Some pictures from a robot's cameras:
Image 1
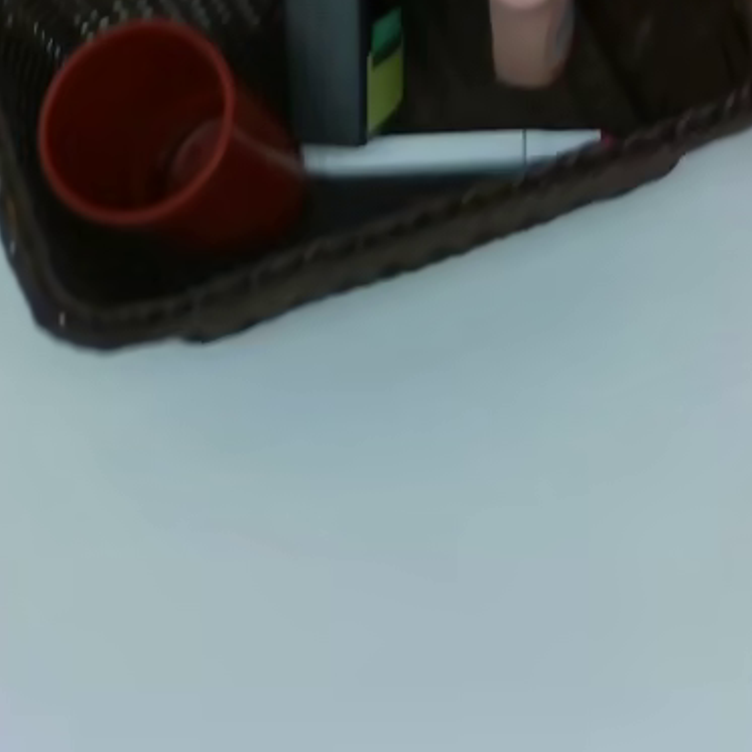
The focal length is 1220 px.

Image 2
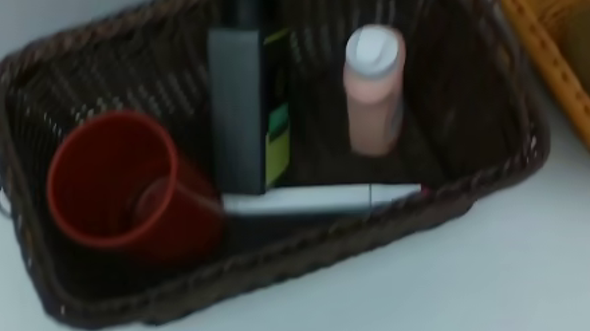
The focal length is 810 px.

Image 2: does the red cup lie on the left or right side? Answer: left
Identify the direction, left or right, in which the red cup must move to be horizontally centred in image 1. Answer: right
